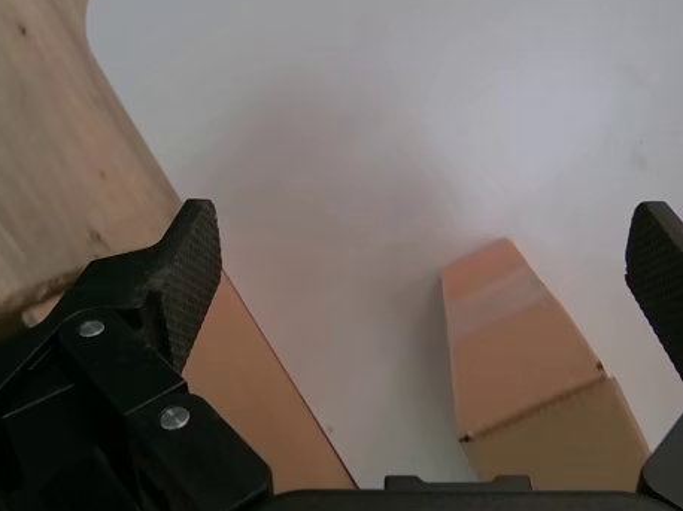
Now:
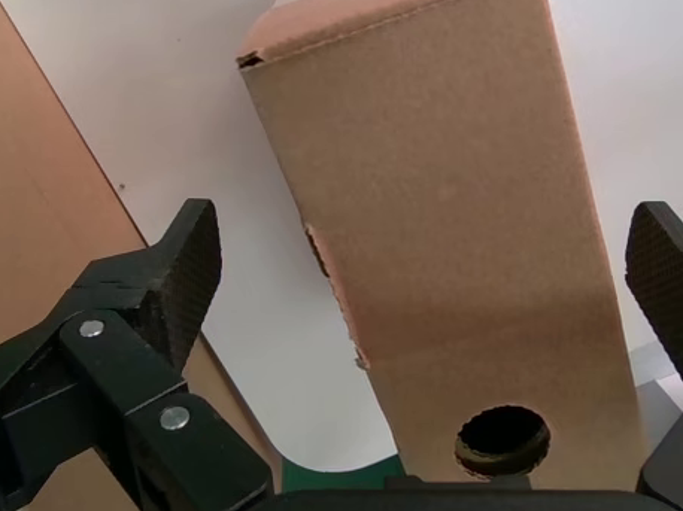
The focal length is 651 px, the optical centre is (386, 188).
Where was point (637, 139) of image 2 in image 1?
out of view
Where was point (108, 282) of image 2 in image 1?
on the gripper
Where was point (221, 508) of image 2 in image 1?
on the gripper
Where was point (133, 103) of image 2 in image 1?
[337, 367]
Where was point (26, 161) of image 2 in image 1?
[274, 429]
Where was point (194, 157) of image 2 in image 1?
[384, 403]
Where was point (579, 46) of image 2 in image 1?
out of view
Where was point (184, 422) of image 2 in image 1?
on the gripper
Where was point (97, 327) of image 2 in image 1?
on the gripper
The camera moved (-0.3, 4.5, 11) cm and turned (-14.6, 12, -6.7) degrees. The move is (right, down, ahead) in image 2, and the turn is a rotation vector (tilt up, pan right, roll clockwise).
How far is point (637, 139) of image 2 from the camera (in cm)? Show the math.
Match in image 1: out of view, so can't triangulate
Depth: about 39.9 cm
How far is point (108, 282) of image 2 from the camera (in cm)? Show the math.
Match in image 1: it moves with the camera, so can't triangulate
Depth: about 12.1 cm
